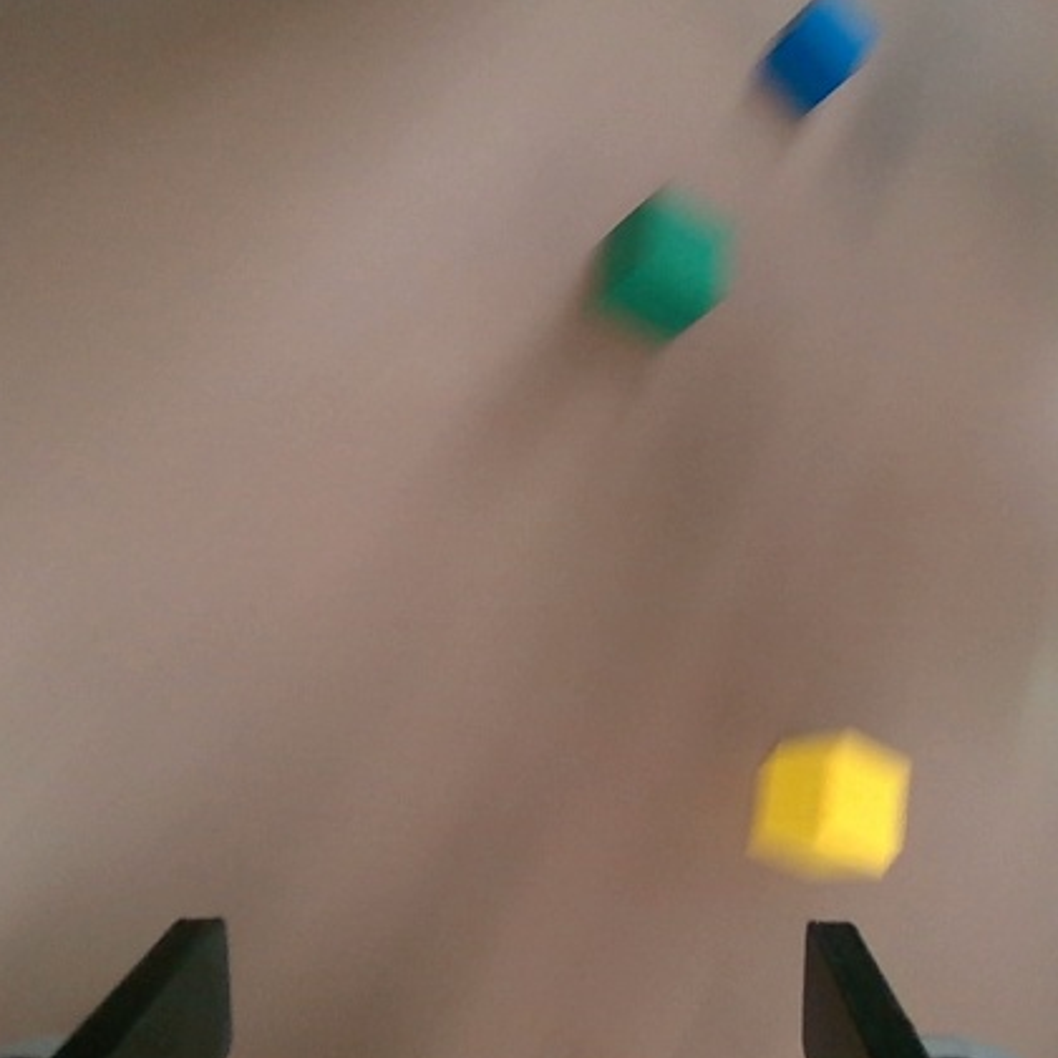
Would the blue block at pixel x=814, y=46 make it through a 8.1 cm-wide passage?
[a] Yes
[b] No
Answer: [a] Yes
